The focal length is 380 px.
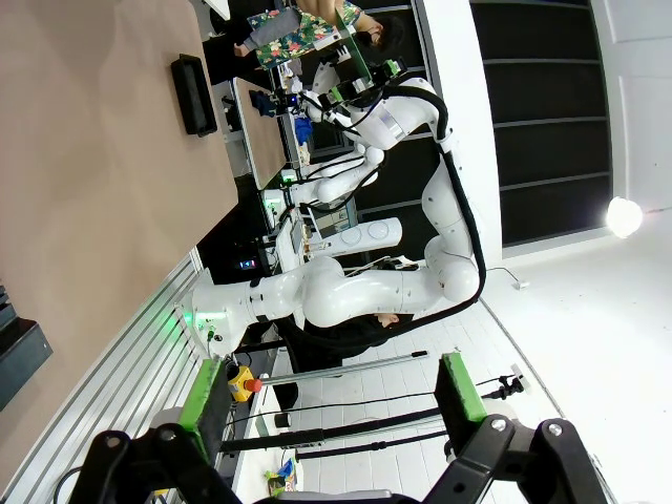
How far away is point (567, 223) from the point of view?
16.401 ft

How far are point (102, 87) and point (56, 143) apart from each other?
0.480 feet

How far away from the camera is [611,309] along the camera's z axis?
11.127ft

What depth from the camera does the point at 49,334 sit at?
0.933 feet

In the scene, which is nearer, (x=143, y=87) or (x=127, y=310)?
(x=127, y=310)

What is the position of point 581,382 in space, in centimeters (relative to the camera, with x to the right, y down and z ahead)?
(213.0, 107.6, 267.3)

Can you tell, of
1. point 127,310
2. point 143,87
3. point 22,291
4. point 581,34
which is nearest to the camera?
point 22,291

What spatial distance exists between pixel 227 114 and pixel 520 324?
12.824ft

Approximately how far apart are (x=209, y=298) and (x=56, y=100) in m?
0.655

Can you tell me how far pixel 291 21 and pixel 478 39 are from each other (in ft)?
11.252

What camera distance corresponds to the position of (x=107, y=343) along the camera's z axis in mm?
374

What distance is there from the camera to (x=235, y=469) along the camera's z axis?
0.825 meters

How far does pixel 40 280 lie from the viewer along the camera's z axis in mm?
285

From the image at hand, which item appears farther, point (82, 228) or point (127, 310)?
point (127, 310)

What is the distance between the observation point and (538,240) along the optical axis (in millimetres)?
4987

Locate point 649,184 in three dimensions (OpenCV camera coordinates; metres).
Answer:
(4.468, -1.049, 3.982)

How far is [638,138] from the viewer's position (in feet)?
12.999

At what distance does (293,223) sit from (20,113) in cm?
219.6

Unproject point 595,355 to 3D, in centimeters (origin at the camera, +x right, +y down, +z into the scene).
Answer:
(245.1, 91.2, 289.0)

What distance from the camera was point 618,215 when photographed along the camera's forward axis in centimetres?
242.4

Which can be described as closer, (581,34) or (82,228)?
(82,228)

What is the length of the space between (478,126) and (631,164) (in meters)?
2.622

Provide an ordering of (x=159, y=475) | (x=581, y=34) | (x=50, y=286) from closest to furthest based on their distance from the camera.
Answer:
(x=159, y=475), (x=50, y=286), (x=581, y=34)
